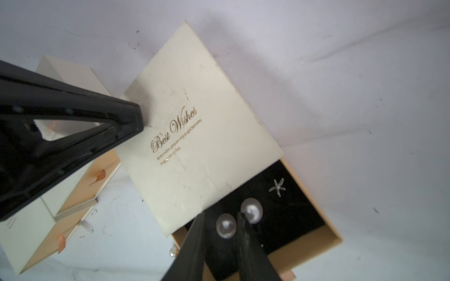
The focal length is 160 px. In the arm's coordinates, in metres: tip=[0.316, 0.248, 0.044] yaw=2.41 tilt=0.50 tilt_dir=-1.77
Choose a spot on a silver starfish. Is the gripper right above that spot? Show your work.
Silver starfish: at (277, 186)
Spot straight below the gripper: (224, 218)
Gap right in the image: about 0.032 m
Gap up in the image: about 0.022 m
Image right, in the arm's axes = (cos(yaw), sin(yaw)) = (cos(2.41), sin(2.41)) = (-0.744, 0.668)
Image up, in the arm's axes = (-sin(yaw), cos(yaw)) = (-0.668, -0.744)
Move = gap right * image right + gap up * image up = 0.032 * (-0.744, 0.668) + 0.022 * (-0.668, -0.744) = (-0.039, 0.005) m
Target = tip + move = (0.316, 0.248) + (-0.039, 0.005) = (0.277, 0.253) m
Distance to move = sqrt((-0.039)^2 + 0.005^2) = 0.039 m
Lined up (within 0.02 m)? 0.039 >= 0.02, so no
